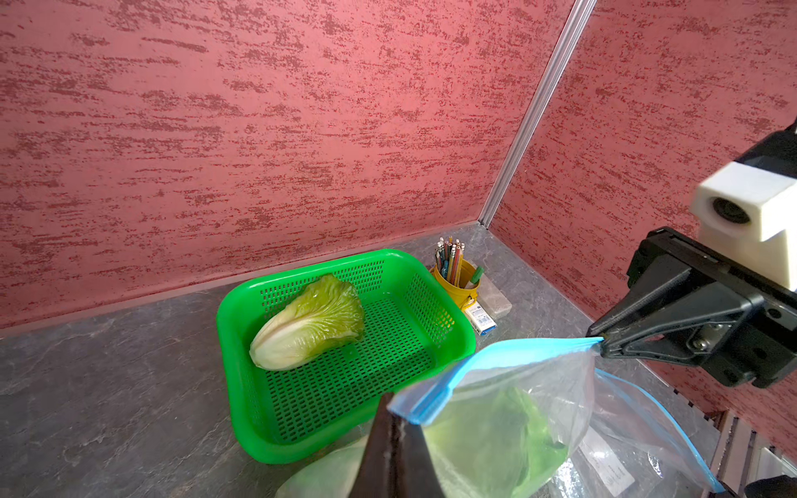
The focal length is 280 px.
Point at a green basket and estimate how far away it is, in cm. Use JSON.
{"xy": [294, 408], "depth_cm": 42.0}
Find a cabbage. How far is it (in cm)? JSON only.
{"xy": [319, 322], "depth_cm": 44.2}
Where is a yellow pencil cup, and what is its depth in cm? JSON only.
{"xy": [460, 294], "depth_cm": 54.8}
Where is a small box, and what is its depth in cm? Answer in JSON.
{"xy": [482, 324], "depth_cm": 62.2}
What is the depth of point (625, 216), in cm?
70.5
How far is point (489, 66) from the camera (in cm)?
64.6
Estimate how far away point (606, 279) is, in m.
0.764
